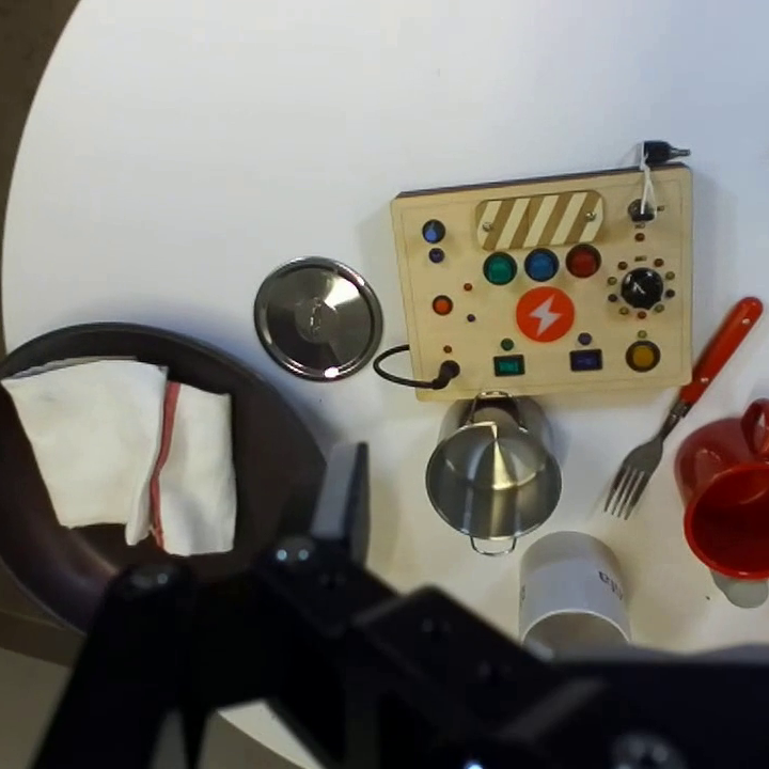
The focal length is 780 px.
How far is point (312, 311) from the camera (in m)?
0.592
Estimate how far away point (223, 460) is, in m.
0.654
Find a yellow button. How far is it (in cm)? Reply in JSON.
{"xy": [642, 354], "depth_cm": 52.9}
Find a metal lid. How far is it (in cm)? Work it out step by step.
Position in the image: (319, 318)
Opposite edges: (254, 319), (381, 319)
Size in pixels = 381 - 254 = 127 px
Actual size ≈ 9.9 cm
Depth = focal length × actual size / size in pixels = 780 × 9.9 / 127 = 60.8 cm
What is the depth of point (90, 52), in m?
0.548
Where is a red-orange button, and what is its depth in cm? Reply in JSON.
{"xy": [585, 260], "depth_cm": 51.0}
